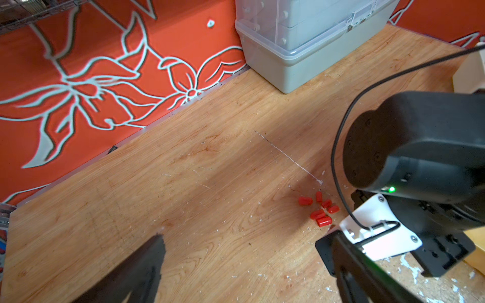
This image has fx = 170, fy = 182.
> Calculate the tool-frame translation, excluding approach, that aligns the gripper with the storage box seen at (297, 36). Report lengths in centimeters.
right by 10.1 cm, then up by 11.8 cm
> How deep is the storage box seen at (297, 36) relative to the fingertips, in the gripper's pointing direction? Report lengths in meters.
0.319 m
